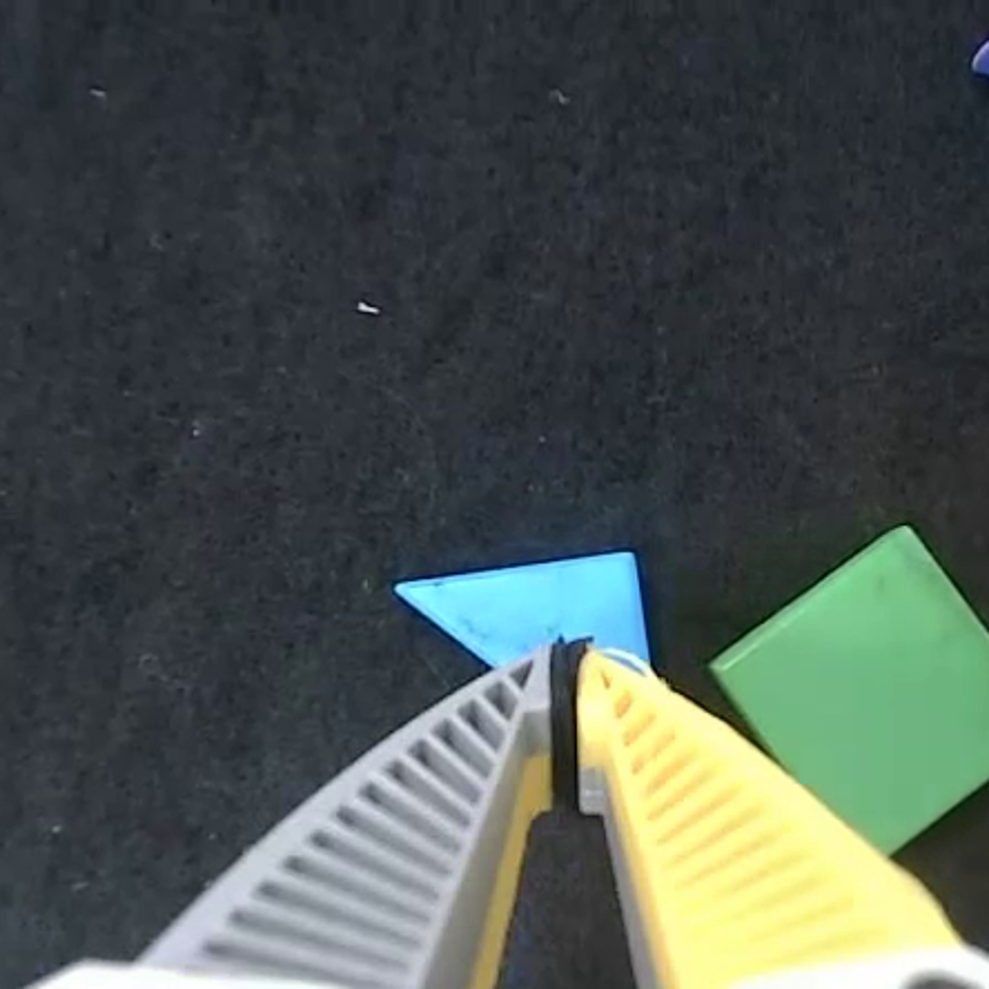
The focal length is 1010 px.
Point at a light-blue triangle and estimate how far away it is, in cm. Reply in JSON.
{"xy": [540, 609], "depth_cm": 14.1}
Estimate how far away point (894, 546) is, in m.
0.14
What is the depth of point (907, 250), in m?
0.16
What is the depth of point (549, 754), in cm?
11.8
